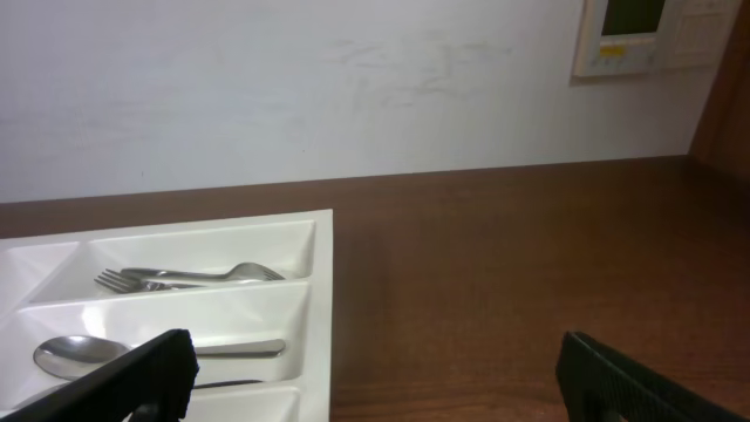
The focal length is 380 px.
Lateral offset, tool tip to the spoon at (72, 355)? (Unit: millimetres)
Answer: 241 millimetres left
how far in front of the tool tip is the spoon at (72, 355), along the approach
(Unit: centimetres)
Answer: 15.2 centimetres
